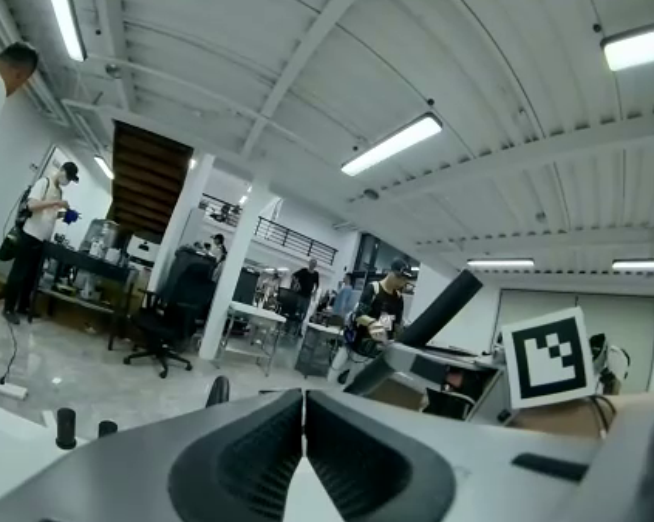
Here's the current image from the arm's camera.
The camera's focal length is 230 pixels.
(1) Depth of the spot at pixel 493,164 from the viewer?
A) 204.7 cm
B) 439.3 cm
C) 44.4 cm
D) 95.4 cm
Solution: A
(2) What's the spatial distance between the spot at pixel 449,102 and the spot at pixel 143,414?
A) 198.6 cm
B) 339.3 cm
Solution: B
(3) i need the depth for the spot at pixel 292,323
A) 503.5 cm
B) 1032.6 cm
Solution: A
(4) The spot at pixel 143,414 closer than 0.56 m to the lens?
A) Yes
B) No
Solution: B
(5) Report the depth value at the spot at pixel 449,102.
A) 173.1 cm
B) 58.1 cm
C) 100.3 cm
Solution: A
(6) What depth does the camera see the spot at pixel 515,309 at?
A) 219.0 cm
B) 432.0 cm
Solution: B
